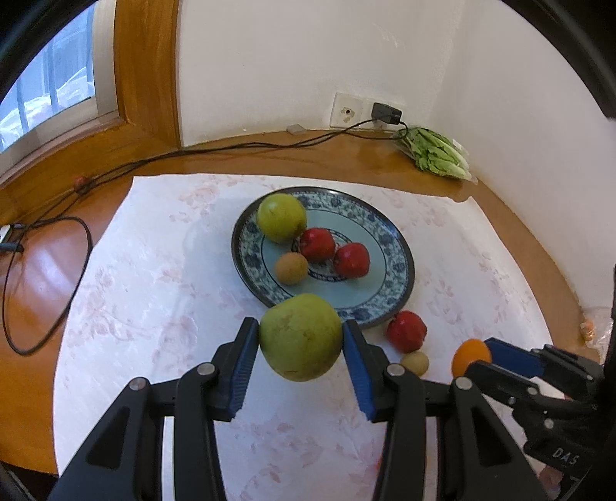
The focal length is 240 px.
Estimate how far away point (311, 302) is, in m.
0.12
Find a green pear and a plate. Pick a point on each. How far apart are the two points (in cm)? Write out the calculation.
Green pear: pixel (300, 337), depth ~ 10.2 cm
Plate: pixel (397, 247), depth ~ 23.7 cm
Difference across the image ~ 11.5 cm
Depth difference = 23.7 - 10.2 = 13.5 cm
Straight-line distance = sqrt(difference across the image**2 + depth difference**2) = sqrt(11.5**2 + 13.5**2) = 17.7 cm
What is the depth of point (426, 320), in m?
0.20
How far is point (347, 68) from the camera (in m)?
0.38
